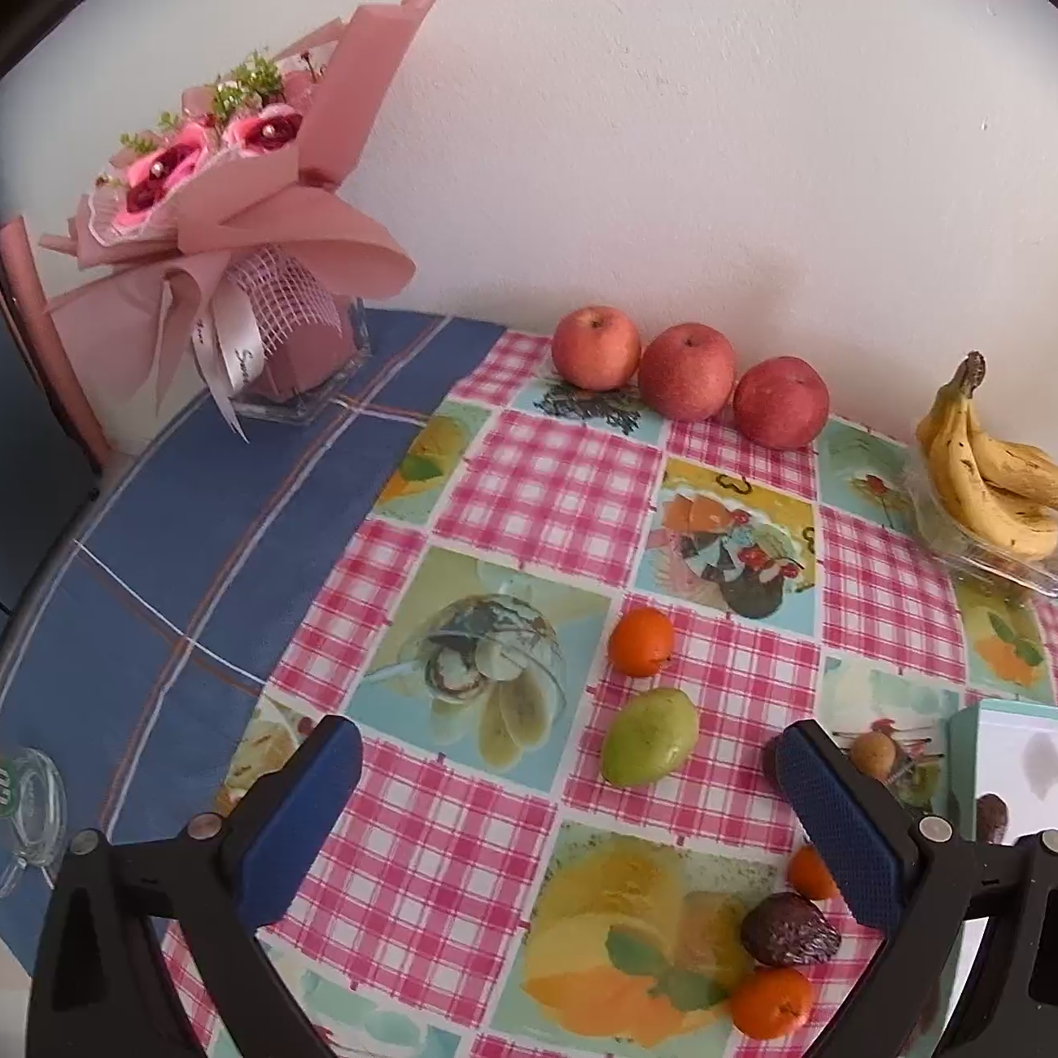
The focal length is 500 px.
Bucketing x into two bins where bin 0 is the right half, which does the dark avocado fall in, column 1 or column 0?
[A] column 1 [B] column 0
[B]

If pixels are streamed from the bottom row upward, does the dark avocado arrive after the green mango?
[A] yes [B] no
[B]

